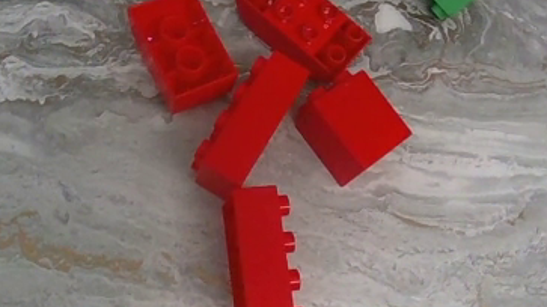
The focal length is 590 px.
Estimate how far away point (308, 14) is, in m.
0.288
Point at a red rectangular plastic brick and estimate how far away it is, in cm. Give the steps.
Position in the image: (225, 160)
Edge pixels: (207, 187), (288, 59)
Size in the image = sqrt((288 - 207)**2 + (187 - 59)**2) = 151 px
Real size ~ 6.8 cm
Distance from the camera = focal length * real size / size in the image = 590 * 6.8 / 151 = 26.6 cm
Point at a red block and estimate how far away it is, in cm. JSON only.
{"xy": [278, 2], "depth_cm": 28.6}
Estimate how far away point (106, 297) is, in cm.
24.9
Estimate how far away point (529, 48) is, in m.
0.345
